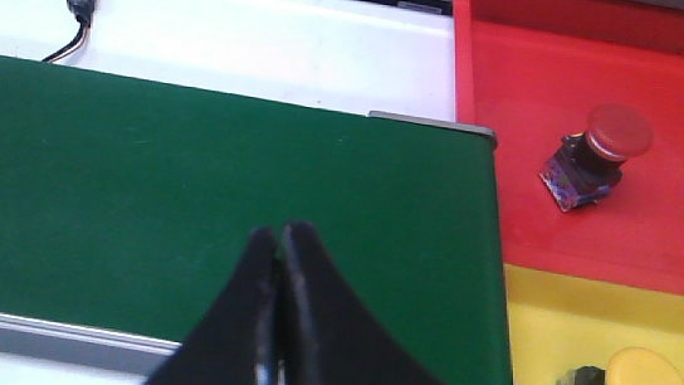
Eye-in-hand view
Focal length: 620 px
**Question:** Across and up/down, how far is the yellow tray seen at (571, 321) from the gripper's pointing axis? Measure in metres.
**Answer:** Move the gripper 0.173 m to the right and 0.184 m down.

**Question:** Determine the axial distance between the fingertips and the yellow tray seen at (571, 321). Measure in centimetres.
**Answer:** 21.2 cm in the pointing direction.

